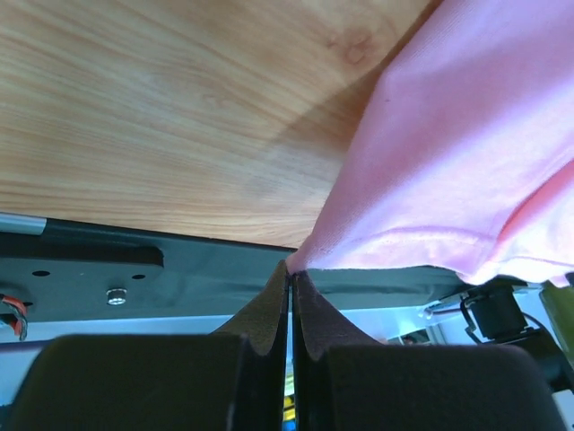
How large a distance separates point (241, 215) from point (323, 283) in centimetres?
15.1

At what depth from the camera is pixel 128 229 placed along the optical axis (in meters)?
0.15

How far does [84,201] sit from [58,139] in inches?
1.35

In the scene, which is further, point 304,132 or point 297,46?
point 304,132

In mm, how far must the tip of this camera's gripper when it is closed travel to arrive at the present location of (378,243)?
38

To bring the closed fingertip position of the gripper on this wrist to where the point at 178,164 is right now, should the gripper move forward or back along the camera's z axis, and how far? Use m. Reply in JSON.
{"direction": "back", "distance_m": 0.028}

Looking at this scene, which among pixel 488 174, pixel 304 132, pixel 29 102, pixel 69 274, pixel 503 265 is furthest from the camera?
pixel 503 265

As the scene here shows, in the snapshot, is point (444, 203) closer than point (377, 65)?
No

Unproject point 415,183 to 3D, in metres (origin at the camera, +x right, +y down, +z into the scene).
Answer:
(0.046, -0.013, 0.132)

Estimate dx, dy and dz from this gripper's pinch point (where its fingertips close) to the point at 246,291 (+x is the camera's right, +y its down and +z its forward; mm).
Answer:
(-34, 34, 113)

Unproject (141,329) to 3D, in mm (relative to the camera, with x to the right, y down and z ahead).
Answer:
(-122, 90, 278)

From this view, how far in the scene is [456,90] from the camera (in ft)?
0.36

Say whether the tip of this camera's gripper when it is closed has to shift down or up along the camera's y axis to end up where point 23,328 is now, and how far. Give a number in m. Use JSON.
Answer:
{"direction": "down", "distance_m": 0.036}

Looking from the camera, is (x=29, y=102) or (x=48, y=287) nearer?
(x=29, y=102)

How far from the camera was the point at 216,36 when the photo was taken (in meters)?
0.08

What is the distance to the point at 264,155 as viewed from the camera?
0.13 meters

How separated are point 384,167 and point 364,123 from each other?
0.056ft

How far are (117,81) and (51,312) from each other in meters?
0.18

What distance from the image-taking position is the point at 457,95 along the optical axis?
112 mm

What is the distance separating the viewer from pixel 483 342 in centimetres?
49.0

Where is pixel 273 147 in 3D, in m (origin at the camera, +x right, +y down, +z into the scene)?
(-0.007, -0.025, 0.125)

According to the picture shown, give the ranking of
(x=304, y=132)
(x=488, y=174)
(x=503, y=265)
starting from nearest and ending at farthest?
(x=304, y=132) → (x=488, y=174) → (x=503, y=265)

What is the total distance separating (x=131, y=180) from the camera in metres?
0.12

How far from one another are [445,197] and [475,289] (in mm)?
408

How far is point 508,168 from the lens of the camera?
149 mm

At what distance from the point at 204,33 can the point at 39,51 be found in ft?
0.12

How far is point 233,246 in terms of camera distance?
7.47 inches
